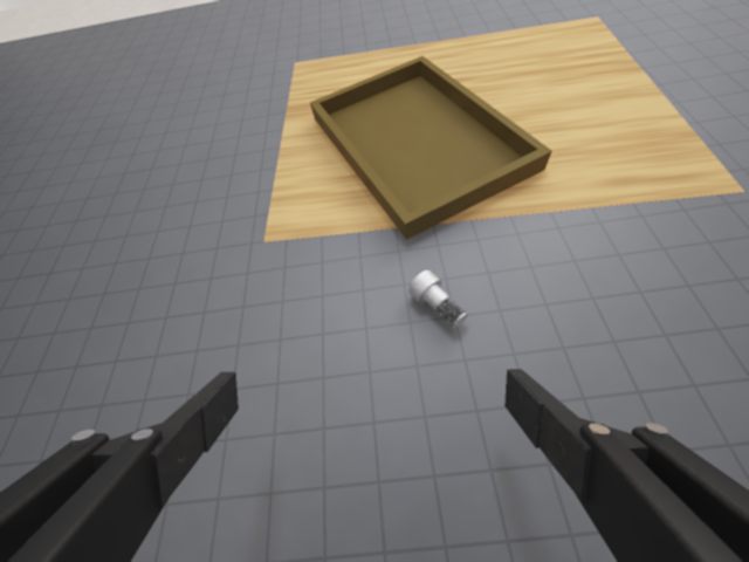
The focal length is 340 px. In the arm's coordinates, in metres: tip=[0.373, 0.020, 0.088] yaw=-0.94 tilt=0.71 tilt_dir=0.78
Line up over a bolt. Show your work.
Bolt: pixel (437, 297)
Spot straight below the gripper: (385, 413)
Offset right in the picture: about 0.034 m
Offset up in the picture: about 0.060 m
Picture right, in the arm's axes = (cos(yaw), sin(yaw)) = (cos(-0.94), sin(-0.94)) = (0.590, -0.808)
Picture up, in the arm's axes = (-sin(yaw), cos(yaw)) = (0.808, 0.590)
Move = offset right * picture right + offset up * picture up = 0.034 * (0.590, -0.808) + 0.060 * (0.808, 0.590) = (0.069, 0.008) m
Target = tip + move = (0.373, 0.020) + (0.069, 0.008) = (0.442, 0.028) m
Length of the move = sqrt(0.069^2 + 0.008^2) = 0.069 m
Lined up to begin with (within 0.02 m)? 0.069 >= 0.02, so no
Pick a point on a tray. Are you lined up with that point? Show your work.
Tray: pixel (426, 143)
Spot straight below the gripper: (385, 413)
Offset right in the picture: about 0.041 m
Offset up in the picture: about 0.212 m
Picture right, in the arm's axes = (cos(yaw), sin(yaw)) = (cos(-0.94), sin(-0.94)) = (0.590, -0.808)
Picture up, in the arm's axes = (-sin(yaw), cos(yaw)) = (0.808, 0.590)
Move = offset right * picture right + offset up * picture up = 0.041 * (0.590, -0.808) + 0.212 * (0.808, 0.590) = (0.195, 0.092) m
Target = tip + move = (0.373, 0.020) + (0.195, 0.092) = (0.568, 0.112) m
Length of the move = sqrt(0.195^2 + 0.092^2) = 0.216 m
Lined up (within 0.02 m)? 0.216 >= 0.02, so no
